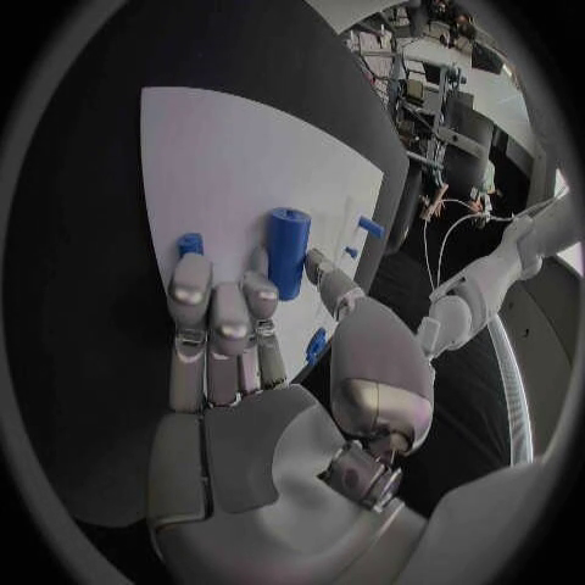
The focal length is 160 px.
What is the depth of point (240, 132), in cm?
8.1
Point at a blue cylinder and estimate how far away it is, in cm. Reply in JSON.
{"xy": [287, 228], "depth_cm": 11.9}
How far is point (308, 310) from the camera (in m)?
0.27
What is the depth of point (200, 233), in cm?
9.3
